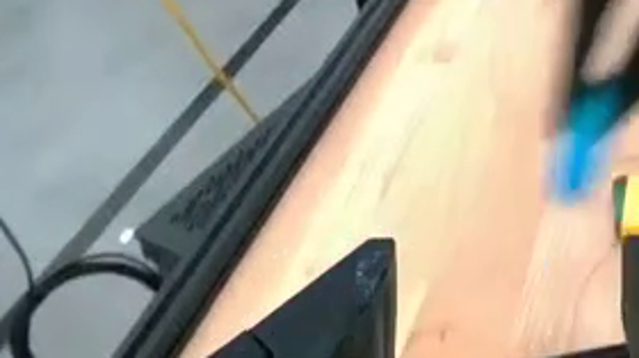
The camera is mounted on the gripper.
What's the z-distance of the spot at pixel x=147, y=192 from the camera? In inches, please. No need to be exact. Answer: 83
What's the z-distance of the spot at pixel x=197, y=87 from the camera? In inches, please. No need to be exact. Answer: 98
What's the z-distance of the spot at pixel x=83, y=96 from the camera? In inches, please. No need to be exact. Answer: 104
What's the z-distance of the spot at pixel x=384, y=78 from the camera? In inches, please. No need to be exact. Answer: 21
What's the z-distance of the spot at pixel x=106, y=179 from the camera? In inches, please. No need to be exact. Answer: 87
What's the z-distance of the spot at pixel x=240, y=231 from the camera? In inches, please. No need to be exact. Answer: 17
